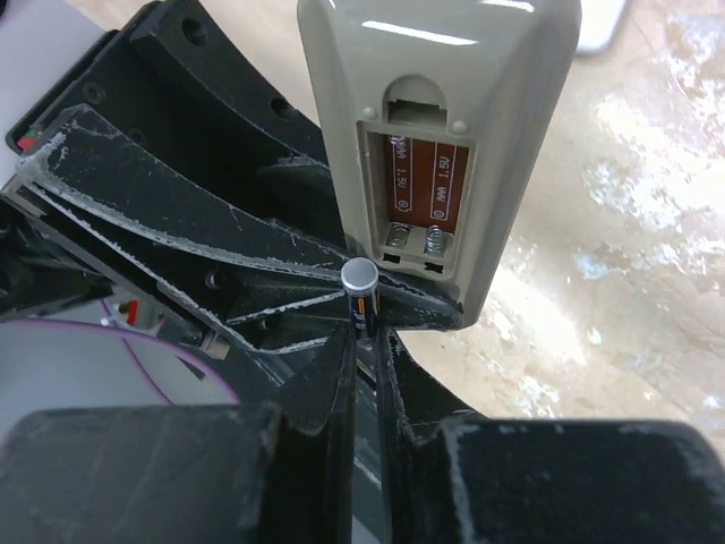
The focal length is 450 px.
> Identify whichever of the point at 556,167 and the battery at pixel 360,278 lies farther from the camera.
It's the point at 556,167.
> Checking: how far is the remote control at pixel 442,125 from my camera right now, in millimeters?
The remote control at pixel 442,125 sits about 82 mm away.
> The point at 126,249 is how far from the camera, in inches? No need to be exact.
Somewhere near 5 in.
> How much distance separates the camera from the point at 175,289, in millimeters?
About 137 mm.
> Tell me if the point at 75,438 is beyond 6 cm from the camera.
no
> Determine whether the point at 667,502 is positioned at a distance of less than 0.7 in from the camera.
no
